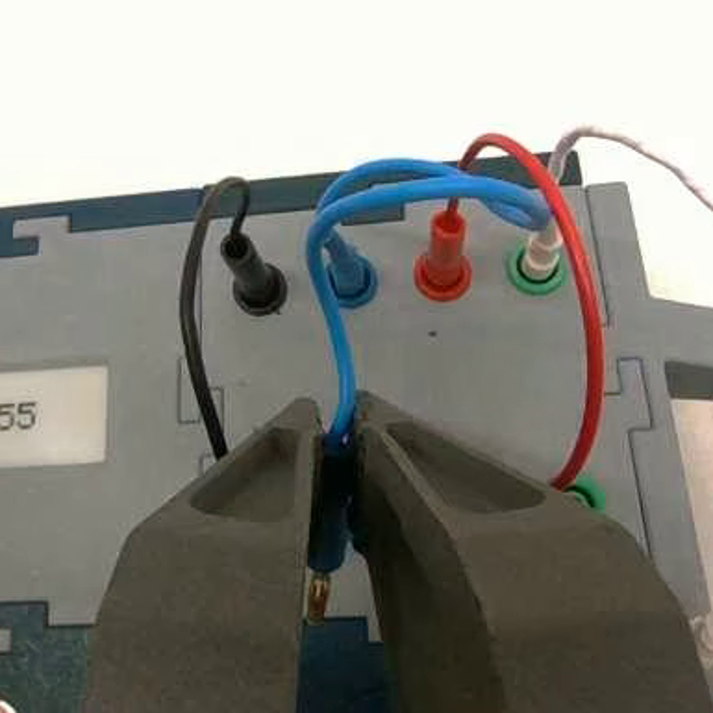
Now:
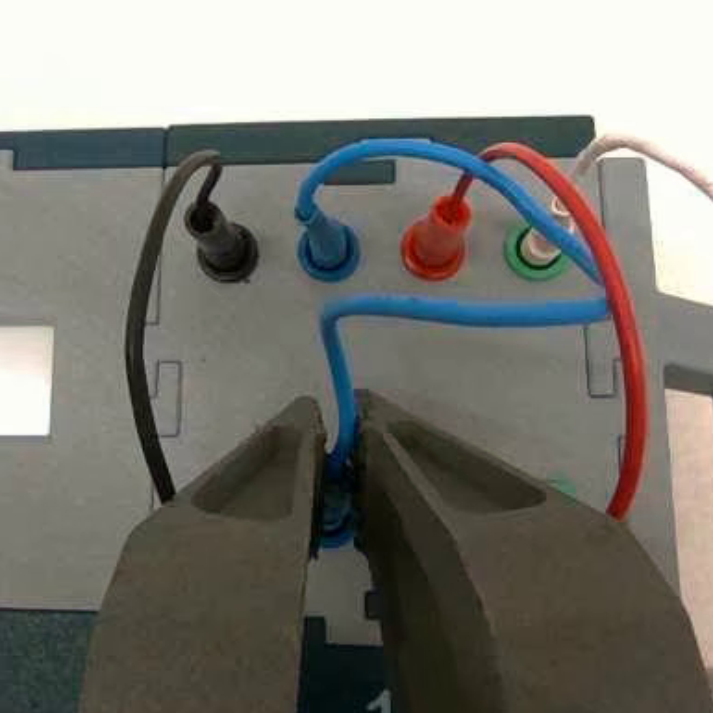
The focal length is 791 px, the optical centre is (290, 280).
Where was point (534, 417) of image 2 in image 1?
[547, 417]
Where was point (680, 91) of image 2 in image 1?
[669, 142]
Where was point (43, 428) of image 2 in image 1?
[100, 457]
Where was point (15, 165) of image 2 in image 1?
[71, 228]
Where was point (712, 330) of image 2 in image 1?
[704, 328]
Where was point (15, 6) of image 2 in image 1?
[64, 113]
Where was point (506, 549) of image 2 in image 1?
on the gripper
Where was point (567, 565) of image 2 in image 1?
on the gripper
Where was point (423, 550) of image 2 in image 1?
on the gripper
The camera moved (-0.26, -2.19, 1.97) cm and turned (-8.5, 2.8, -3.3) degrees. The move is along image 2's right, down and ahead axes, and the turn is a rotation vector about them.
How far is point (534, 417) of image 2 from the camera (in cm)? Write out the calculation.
Same point in image 1: (547, 417)
Lens distortion: small
Corrected for the turn = (547, 417) rotated by (8.5, -2.8, 3.3) degrees = (497, 310)
Shift in y = 310 - 417 = -107 px
Pixels from centre = 310 - 280 = 30 px
Depth = (focal length * move down - pixels from centre * move ahead) / shift = (791 * (-2.19) - 30 * 1.97) / (-107) = (-1732.29 - 59.1) / (-107) = -1791.39 / (-107) = 16.7 cm
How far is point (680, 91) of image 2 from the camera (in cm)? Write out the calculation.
Same point in image 1: (669, 142)
Lens distortion: small
Corrected for the turn = (669, 142) rotated by (8.5, -2.8, 3.3) degrees = (646, 43)
Shift in y = 43 - 91 = -48 px
Pixels from centre = 43 - 280 = -237 px
Depth = (focal length * move down - pixels from centre * move ahead) / shift = (791 * (-2.19) - (-237) * 1.97) / (-48) = (-1732.29 - (-466.89)) / (-48) = -1265.4 / (-48) = 26.4 cm
